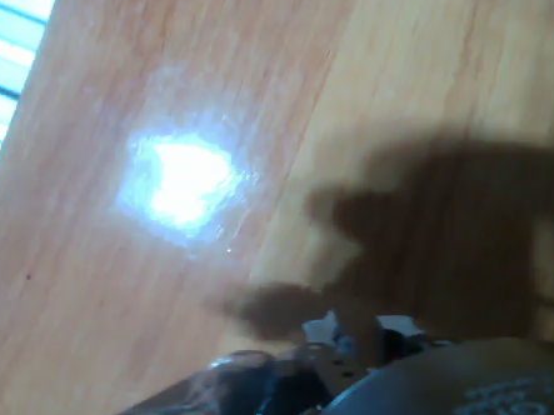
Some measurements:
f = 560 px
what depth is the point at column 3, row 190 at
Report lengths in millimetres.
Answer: 354 millimetres.
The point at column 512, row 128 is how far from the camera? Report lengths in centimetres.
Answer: 37.4 centimetres.
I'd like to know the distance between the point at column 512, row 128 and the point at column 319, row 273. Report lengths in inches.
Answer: 6.2 inches.
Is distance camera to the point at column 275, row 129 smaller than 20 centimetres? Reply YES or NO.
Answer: NO.
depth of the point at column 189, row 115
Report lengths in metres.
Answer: 0.360 metres.
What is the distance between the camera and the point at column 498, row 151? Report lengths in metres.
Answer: 0.374 metres.
